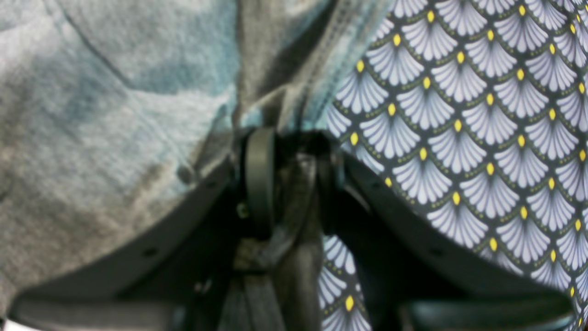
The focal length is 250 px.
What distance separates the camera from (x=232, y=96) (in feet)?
0.370

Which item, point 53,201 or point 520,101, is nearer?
point 53,201

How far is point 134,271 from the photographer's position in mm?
50

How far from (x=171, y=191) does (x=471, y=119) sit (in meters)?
0.155

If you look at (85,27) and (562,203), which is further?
(562,203)

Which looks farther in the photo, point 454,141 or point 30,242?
point 454,141

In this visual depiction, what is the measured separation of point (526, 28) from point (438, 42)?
0.060 m

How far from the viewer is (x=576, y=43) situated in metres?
0.152

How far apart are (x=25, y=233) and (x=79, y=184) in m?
0.027

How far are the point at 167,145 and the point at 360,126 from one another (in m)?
0.091

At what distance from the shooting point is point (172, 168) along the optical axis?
0.343ft

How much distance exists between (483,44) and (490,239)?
10.9 cm

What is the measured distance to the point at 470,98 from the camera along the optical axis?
0.456 feet

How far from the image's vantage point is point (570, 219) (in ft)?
0.456

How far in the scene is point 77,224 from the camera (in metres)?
0.097

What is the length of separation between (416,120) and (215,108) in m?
0.103

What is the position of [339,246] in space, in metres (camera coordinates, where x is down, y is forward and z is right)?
(0.038, 0.120, 0.021)

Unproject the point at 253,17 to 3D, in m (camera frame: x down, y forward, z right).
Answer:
(-0.066, 0.112, -0.018)

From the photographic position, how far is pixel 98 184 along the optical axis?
0.326ft

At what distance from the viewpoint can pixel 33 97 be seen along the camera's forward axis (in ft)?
0.314

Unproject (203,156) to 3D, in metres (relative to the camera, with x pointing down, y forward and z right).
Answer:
(-0.004, 0.107, -0.039)
